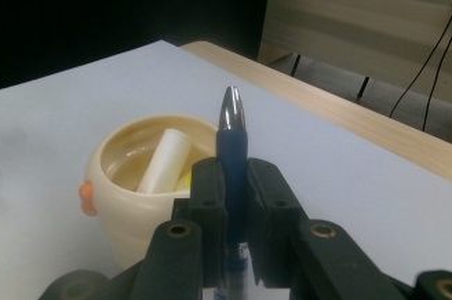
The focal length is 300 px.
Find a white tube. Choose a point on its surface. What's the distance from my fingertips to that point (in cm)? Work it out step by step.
Where the fingertips would meet: at (228, 182), depth ≈ 11.2 cm
White tube: at (167, 161), depth ≈ 21.7 cm
Ahead = object depth − fingertip depth = 21.7 − 11.2 = 10.5 cm
Right of the fingertips ≈ -3.6 cm
Down from the fingertips ≈ -0.9 cm
Total distance = √(ahead² + right² + down²) = √(10.5² + (-3.6)² + (-0.9)²) = 11.1 cm
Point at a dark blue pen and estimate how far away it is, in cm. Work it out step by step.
Position in the image: (232, 135)
Edges: (232, 87), (232, 242)
Apparent span = 242 − 87 = 155 px
True span ≈ 4.8 cm
Distance = focal length × true span / apparent span = 300 × 4.8 / 155 = 9.3 cm
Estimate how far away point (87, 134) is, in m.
0.372
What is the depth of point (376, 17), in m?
1.205
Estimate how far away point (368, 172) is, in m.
0.309
